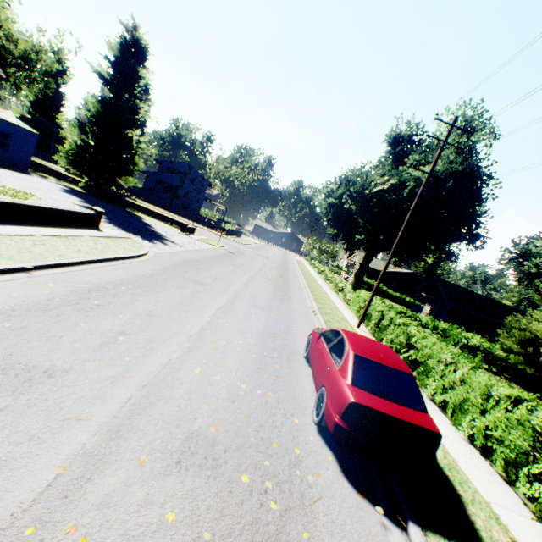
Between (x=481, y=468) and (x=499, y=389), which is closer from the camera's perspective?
(x=481, y=468)

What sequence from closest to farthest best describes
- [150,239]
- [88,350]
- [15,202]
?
[88,350]
[15,202]
[150,239]

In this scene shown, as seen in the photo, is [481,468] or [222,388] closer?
[222,388]

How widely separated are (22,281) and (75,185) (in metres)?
27.8

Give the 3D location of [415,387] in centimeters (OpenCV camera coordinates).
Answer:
(277, 223, 520)

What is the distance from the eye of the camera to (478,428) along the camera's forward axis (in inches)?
281

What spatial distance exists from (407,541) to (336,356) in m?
2.85

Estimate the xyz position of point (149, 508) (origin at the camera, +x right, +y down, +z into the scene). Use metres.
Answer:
(-1.26, 2.47, 2.82)

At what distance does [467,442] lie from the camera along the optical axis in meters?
6.96

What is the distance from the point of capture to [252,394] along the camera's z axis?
546 cm

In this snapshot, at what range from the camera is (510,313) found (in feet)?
95.1

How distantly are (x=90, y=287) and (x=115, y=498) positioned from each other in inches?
226

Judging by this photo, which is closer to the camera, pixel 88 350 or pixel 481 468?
pixel 88 350

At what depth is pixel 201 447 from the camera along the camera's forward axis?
378 centimetres

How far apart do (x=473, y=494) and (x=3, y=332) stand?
342 inches

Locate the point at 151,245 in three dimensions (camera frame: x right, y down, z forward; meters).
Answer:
(-6.60, -1.42, 14.92)

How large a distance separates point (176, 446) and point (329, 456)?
2.58 metres

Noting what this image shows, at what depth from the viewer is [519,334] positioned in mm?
17781

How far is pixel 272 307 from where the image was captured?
41.0ft

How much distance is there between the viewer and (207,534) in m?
2.79

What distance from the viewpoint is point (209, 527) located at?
9.43ft

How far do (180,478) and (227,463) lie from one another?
2.22 ft

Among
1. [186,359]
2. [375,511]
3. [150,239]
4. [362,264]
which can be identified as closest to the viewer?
[375,511]
